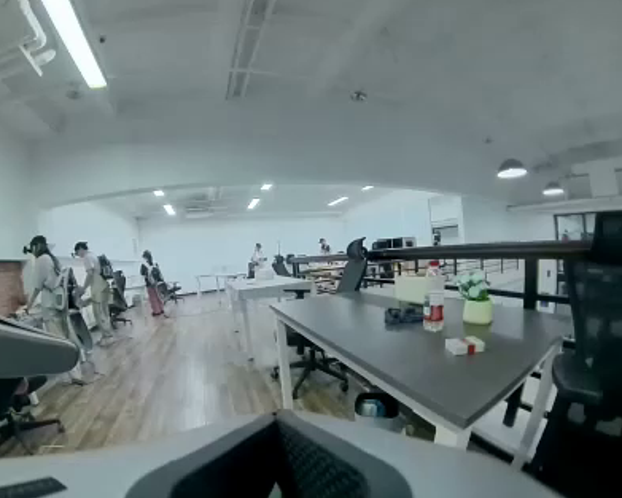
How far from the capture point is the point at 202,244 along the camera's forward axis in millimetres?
5019

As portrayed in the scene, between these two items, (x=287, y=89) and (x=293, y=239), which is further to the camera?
(x=293, y=239)

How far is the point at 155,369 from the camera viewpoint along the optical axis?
75.01 inches

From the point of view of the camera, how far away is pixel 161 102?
96.75 inches

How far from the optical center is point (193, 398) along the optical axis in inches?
57.30

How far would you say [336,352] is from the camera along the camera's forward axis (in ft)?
2.237

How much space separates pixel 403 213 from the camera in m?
5.434

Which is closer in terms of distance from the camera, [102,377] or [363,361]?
[363,361]

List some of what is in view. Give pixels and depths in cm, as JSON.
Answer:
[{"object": "table", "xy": [406, 344], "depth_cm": 61.7}]

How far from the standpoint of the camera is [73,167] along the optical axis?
216.4cm

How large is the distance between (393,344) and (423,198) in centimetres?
545.9

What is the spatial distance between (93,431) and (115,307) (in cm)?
340.3

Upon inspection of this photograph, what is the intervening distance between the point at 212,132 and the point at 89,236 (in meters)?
3.334

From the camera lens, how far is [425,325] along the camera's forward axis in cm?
70.8

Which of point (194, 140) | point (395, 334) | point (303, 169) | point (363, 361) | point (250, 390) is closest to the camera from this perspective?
point (363, 361)

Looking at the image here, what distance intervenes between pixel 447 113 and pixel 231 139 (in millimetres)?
3162

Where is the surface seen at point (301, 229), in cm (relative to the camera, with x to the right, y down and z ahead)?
(-20.7, -42.6, 536.7)

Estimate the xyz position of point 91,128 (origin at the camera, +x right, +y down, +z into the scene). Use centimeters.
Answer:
(-262.0, -164.0, 217.6)
